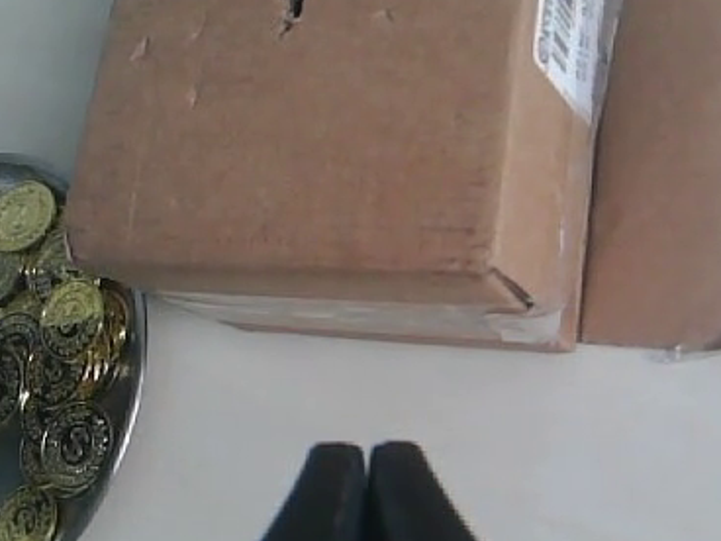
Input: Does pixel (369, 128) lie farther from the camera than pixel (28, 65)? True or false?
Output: false
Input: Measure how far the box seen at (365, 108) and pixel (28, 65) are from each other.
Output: 10.2 inches
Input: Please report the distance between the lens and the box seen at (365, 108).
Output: 9.8 inches
